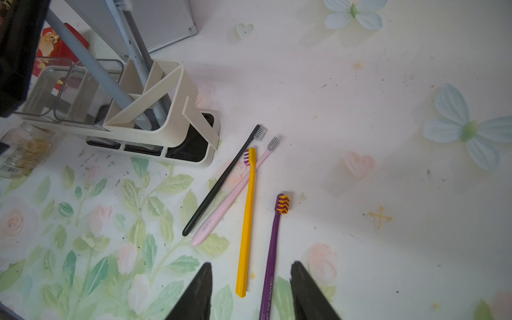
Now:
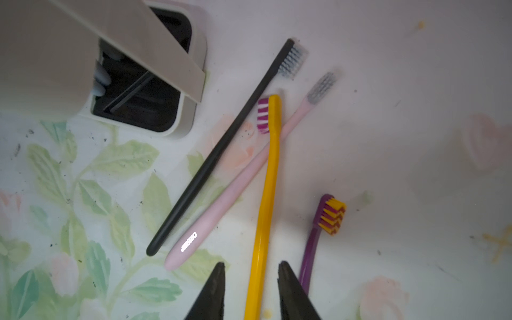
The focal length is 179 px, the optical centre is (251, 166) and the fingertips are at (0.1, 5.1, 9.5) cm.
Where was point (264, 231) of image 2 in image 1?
[248, 220]
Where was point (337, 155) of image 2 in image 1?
[285, 174]
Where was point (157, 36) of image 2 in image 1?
[203, 123]
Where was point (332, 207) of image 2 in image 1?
[282, 198]
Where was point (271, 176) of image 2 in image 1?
[251, 188]
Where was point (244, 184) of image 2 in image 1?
[238, 192]
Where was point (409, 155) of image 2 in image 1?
[321, 172]
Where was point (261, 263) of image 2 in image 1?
[247, 239]
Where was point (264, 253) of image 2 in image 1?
[249, 233]
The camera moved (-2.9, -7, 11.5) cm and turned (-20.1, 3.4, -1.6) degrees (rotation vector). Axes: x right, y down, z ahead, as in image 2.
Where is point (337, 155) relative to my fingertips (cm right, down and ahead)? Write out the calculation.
Same point in image 1: (285, 174)
Lens distortion: small
Without the rotation = (285, 174) rotated by (20.1, -3.4, 1.6) degrees = (276, 111)
Shift in x = 276 - 337 = -61 px
Pixels from centre = 276 - 251 = 25 px
Depth = (focal length * move right - pixels from centre * move ahead) / shift = (179 * (-2.9) - 25 * 11.5) / (-61) = (-519.1 - 287.5) / (-61) = -806.6 / (-61) = 13.2 cm
Right of the camera = (x - centre x) * depth / focal length = (337 - 251) * 13.2 / 179 = 6.3 cm
Down from the camera = (y - centre y) * depth / focal length = (155 - 166) * 13.2 / 179 = -0.8 cm
From the fingertips = (right, down, depth) - fingertips = (6.3, -0.8, 13.2) - (0.1, 5.1, 9.5) = (6.2, -5.9, 3.7) cm
Would the fingertips close on that exact spot? no
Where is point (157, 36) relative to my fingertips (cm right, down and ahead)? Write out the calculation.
Same point in image 1: (203, 123)
Lens distortion: small
Without the rotation = (203, 123) rotated by (20.1, -3.4, 1.6) degrees = (184, 43)
Shift in x = 184 - 157 = 27 px
Pixels from centre = 184 - 251 = -67 px
Depth = (focal length * move right - pixels from centre * move ahead) / shift = (179 * (-2.9) - (-67) * 11.5) / 27 = (-519.1 - (-770.5)) / 27 = 251.4 / 27 = 9.3 cm
Right of the camera ≈ -4.9 cm
Down from the camera ≈ -6.3 cm
From the fingertips = (right, down, depth) - fingertips = (-4.9, -6.3, 9.3) - (0.1, 5.1, 9.5) = (-5.0, -11.4, -0.2) cm
Would the fingertips close on that exact spot? no
